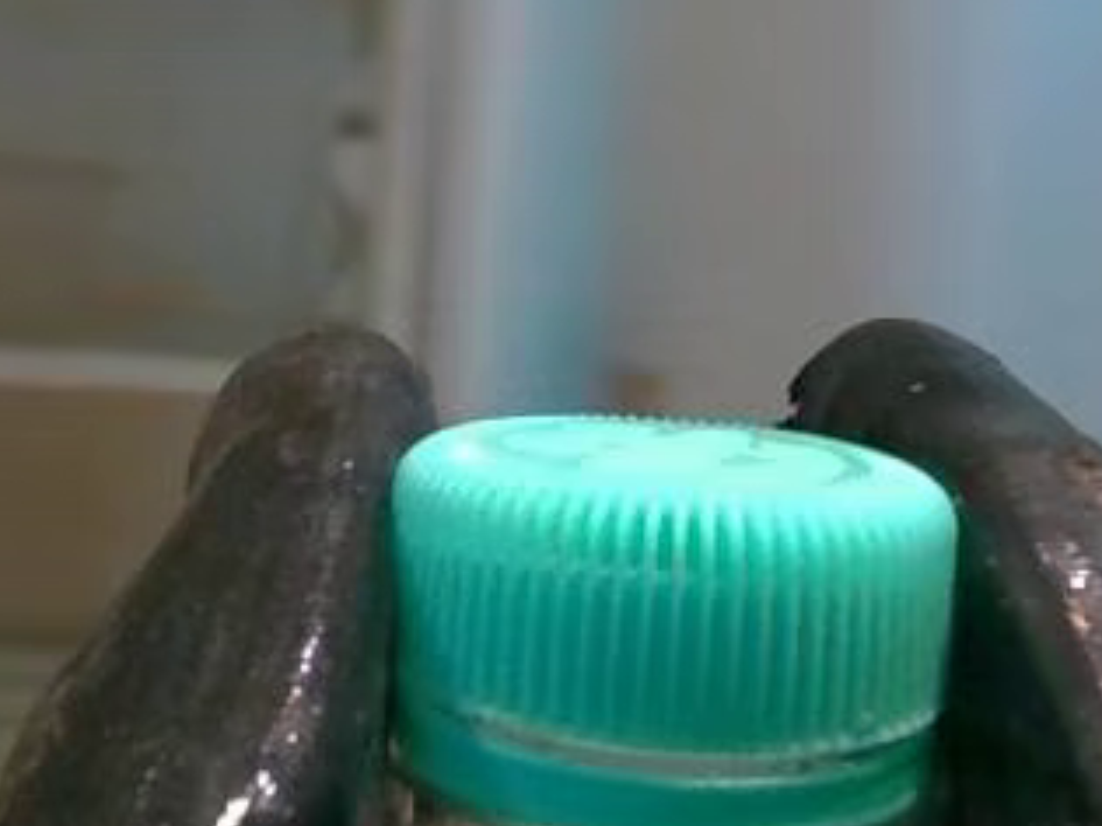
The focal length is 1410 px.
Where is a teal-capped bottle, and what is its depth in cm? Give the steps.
Position in the image: (669, 677)
Opposite edges: (414, 787), (921, 787)
Apparent span = 921 - 414 = 507 px
Real span ≈ 2.5 cm
Depth = focal length × real span / apparent span = 1410 × 2.5 / 507 = 7.0 cm
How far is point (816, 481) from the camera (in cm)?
6.8
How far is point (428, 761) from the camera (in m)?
0.07
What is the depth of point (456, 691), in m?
0.07
